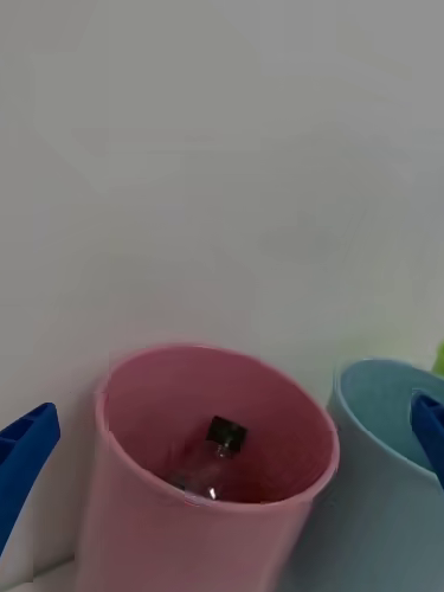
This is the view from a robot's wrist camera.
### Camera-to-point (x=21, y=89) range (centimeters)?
~24 centimetres

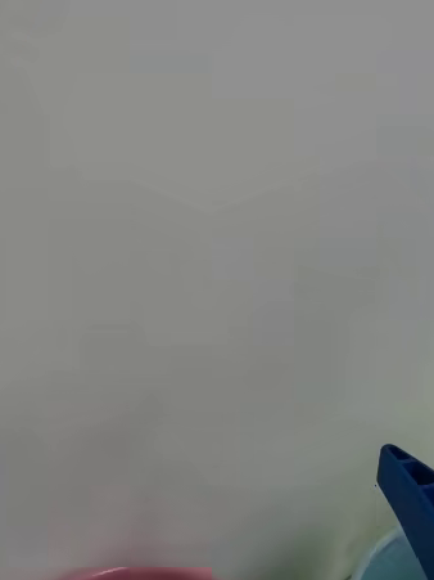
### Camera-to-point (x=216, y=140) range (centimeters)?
~20 centimetres

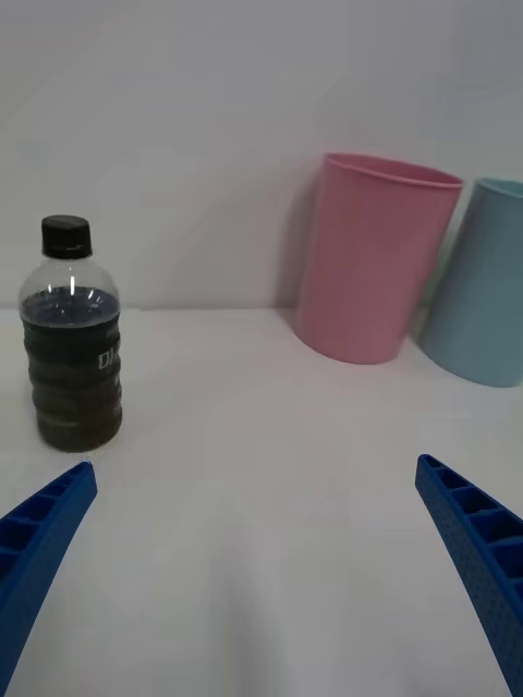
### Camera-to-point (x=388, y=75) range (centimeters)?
~50 centimetres

